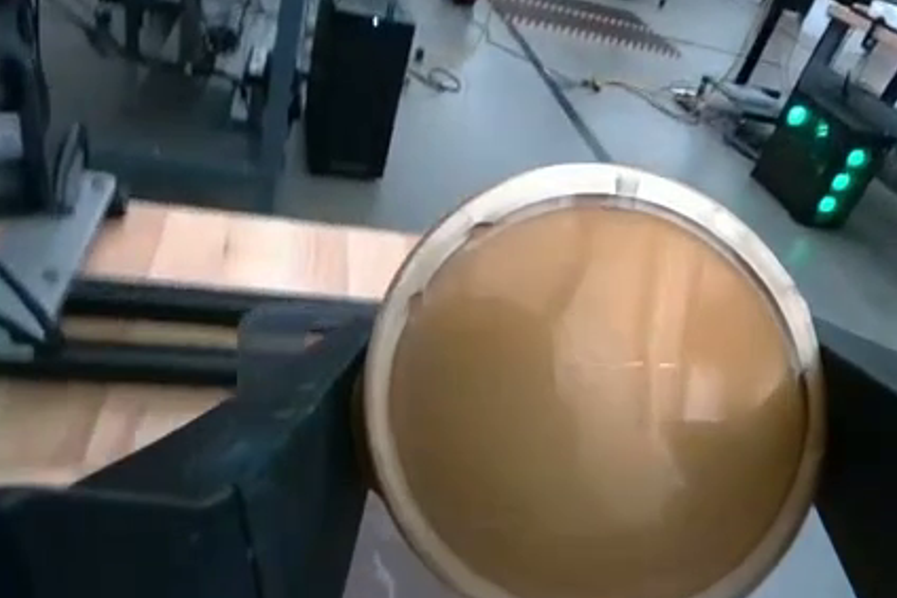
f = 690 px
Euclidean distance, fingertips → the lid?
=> 2.7 centimetres
